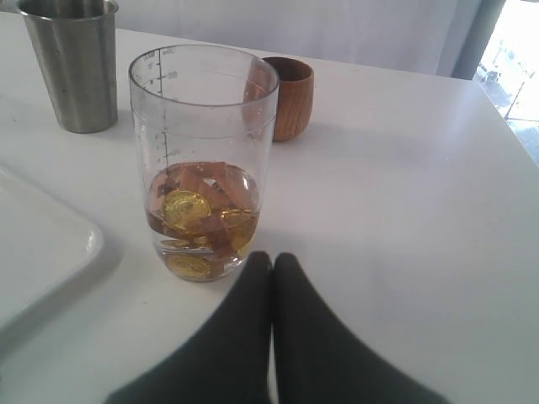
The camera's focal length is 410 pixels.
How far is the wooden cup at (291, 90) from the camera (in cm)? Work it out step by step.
Physical size ≈ 9.0 cm
Opposite edges: (287, 58), (297, 136)
Size in the image = √((297 − 287)² + (136 − 58)²) = 79 px
Distance from the camera = focal length × physical size / size in the image = 410 × 9.0 / 79 = 46.7 cm
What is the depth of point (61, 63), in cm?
39.9
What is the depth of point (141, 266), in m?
0.318
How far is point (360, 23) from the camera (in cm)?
71.5
